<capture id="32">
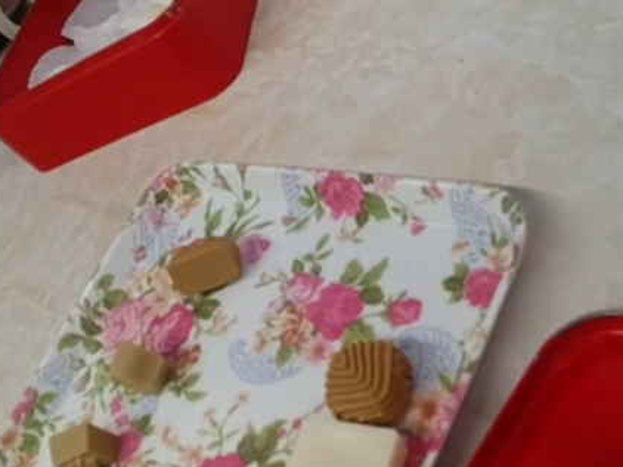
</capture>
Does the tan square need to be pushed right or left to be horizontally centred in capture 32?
right
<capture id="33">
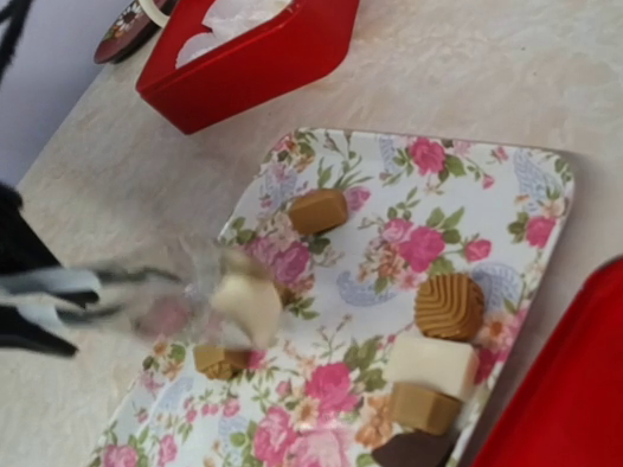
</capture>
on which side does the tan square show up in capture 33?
right
